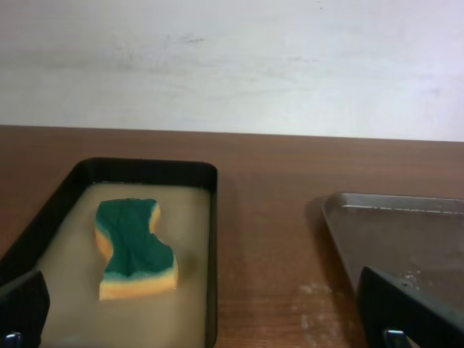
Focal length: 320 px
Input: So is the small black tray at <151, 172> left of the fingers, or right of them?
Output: left
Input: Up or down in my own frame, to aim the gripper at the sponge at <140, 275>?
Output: down
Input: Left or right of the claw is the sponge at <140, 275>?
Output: left
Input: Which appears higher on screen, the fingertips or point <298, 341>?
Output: the fingertips
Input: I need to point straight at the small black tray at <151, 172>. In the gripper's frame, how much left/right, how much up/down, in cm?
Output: 7.6 cm to the left and 11.8 cm down
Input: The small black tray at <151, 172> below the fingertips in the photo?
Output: no
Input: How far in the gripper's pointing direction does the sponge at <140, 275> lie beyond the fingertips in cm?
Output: 13.5 cm
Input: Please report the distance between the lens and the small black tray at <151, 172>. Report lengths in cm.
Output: 43.8 cm
